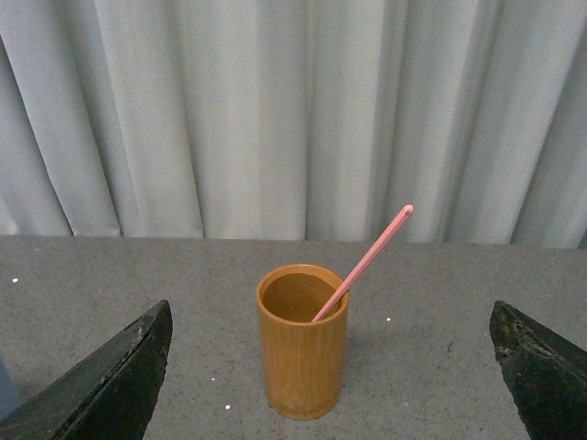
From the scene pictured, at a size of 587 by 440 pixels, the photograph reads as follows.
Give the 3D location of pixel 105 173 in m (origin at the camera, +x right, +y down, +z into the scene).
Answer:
(-0.303, -0.075, 0.619)

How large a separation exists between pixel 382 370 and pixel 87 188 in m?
0.504

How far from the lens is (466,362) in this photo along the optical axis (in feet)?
1.414

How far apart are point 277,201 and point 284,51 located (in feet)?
0.718

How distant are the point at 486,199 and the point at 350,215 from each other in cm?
23.0

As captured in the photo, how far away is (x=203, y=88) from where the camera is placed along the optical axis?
0.551 meters

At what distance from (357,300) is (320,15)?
0.385 metres

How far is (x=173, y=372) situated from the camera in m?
0.418

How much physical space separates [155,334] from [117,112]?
550mm

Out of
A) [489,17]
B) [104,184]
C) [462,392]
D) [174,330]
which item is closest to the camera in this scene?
[462,392]

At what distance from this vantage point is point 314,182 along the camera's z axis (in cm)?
63.0

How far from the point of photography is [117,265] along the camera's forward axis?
0.582m

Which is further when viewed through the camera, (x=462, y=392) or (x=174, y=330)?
(x=174, y=330)

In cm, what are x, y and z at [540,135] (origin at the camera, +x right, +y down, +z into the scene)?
(36.3, -12.4, 56.4)

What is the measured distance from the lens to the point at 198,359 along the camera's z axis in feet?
1.422

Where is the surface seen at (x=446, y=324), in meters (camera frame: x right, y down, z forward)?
(0.191, 0.131, 0.481)

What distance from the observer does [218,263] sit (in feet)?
1.930

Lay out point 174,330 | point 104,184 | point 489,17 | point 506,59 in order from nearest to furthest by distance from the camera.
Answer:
point 174,330, point 489,17, point 506,59, point 104,184

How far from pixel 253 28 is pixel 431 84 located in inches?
10.30

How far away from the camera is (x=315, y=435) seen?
358mm

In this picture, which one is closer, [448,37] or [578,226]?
[448,37]

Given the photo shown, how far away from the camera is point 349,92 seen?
544mm

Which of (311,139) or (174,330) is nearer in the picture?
(174,330)
